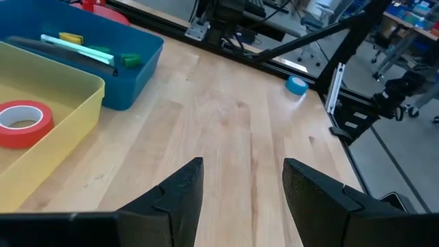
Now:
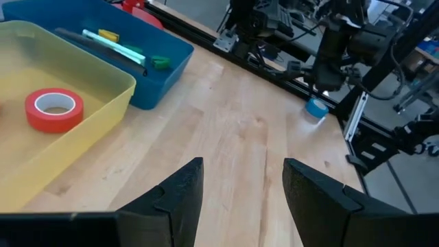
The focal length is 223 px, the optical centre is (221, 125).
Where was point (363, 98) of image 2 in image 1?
[340, 69]
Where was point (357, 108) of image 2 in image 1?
[335, 81]
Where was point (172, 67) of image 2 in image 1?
[143, 63]
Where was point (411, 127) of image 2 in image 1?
[388, 92]
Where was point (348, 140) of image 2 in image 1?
[330, 112]
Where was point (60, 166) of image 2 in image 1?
[35, 181]
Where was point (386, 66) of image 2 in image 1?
[358, 36]
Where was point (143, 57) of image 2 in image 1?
[111, 57]
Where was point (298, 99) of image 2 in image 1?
[277, 79]
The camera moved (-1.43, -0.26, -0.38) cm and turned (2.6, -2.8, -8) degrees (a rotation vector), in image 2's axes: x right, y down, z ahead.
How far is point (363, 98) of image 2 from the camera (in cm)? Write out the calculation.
Same point in image 1: (340, 69)
Lens distortion: small
Without the rotation = (340, 69) rotated by (-2.6, 2.8, 8) degrees = (359, 96)
Shift in x = 359 - 363 = -4 px, too small to triangulate
Estimated depth ≈ 62.9 cm
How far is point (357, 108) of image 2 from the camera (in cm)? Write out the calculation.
Same point in image 1: (335, 81)
Lens distortion: small
Without the rotation = (335, 81) rotated by (-2.6, 2.8, 8) degrees = (353, 108)
Shift in x = 353 - 357 = -4 px, too small to triangulate
Estimated depth ≈ 62.8 cm
